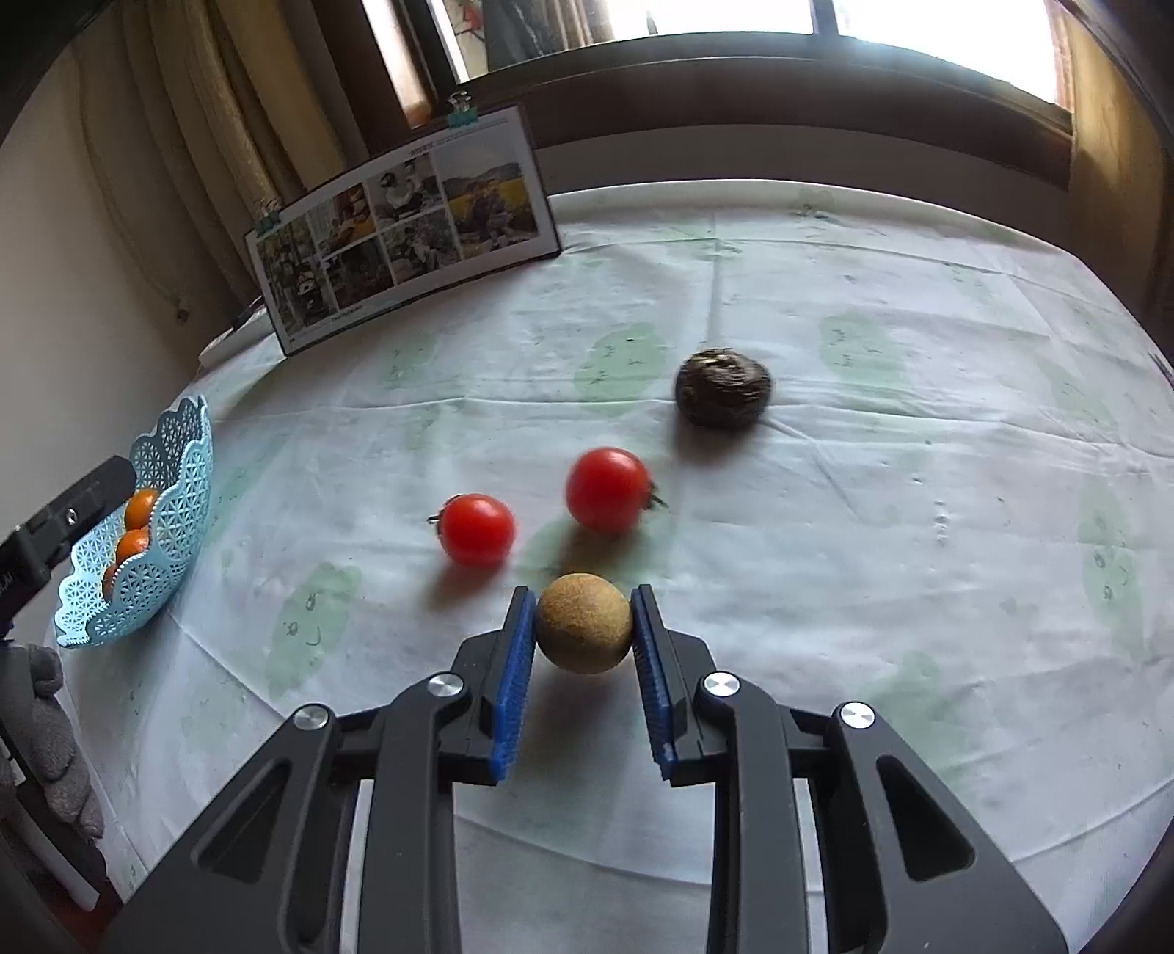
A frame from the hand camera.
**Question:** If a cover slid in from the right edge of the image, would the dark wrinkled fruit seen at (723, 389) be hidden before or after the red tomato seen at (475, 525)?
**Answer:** before

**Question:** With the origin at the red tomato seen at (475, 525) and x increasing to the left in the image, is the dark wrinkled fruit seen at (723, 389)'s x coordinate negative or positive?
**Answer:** negative

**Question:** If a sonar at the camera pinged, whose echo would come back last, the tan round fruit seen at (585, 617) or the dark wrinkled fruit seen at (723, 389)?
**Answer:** the dark wrinkled fruit

